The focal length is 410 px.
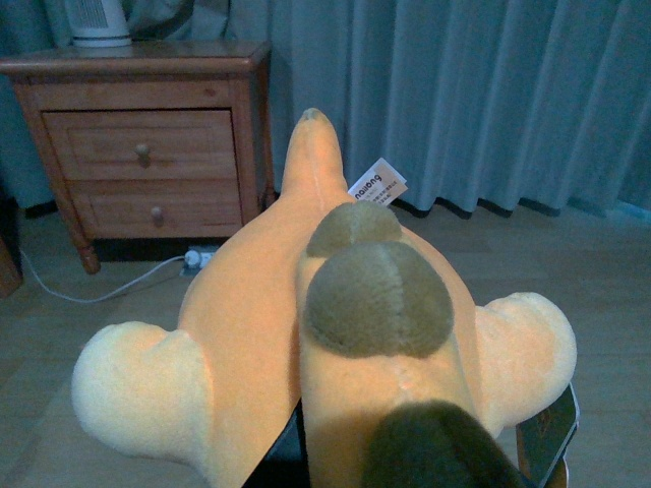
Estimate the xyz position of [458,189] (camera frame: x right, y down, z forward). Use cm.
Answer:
(40.5, -18.0, 123.7)

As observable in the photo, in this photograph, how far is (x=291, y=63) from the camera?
1.07m

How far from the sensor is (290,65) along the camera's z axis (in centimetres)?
107.5

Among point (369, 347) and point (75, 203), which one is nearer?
point (369, 347)

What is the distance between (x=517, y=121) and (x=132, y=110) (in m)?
0.96

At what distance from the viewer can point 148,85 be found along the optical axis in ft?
2.58

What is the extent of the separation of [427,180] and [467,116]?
20.7cm

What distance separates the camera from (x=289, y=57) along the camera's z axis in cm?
106.3

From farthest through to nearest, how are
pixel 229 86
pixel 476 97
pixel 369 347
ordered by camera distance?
pixel 476 97, pixel 229 86, pixel 369 347

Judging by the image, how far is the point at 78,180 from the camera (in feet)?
2.86

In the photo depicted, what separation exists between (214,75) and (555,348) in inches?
31.61

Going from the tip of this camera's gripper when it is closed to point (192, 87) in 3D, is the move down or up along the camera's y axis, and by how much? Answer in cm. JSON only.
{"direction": "up", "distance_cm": 33.9}

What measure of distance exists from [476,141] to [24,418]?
3.911 feet

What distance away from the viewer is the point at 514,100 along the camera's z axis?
3.567ft

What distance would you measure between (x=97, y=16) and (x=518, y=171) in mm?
1108

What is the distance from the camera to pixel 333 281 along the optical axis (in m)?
0.07

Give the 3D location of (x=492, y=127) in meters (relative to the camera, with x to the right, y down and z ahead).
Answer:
(0.468, -0.338, 1.128)

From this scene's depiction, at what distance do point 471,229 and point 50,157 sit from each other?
1.03 meters

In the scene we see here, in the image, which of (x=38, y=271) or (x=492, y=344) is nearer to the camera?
(x=492, y=344)

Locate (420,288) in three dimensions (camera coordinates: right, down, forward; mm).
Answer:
(16, 7, 69)

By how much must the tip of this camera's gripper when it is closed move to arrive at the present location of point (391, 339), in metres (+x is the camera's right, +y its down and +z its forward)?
(0.003, -0.008, -0.036)

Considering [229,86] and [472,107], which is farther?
[472,107]

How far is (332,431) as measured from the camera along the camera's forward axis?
0.06 m

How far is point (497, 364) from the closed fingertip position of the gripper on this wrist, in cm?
6.4

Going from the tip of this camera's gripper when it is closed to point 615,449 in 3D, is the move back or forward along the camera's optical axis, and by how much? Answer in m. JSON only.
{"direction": "forward", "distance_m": 0.520}

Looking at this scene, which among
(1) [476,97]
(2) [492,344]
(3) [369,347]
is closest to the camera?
(3) [369,347]

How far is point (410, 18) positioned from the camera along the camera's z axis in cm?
99.0
